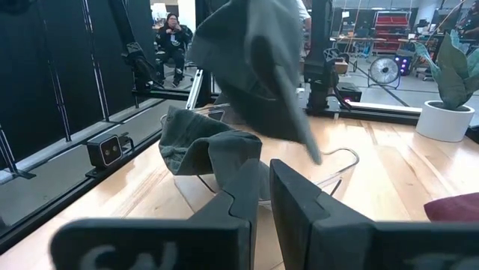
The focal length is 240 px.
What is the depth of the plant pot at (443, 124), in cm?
61.5
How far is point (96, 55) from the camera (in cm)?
280.1
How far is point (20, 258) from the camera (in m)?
0.267
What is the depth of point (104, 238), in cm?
3.6
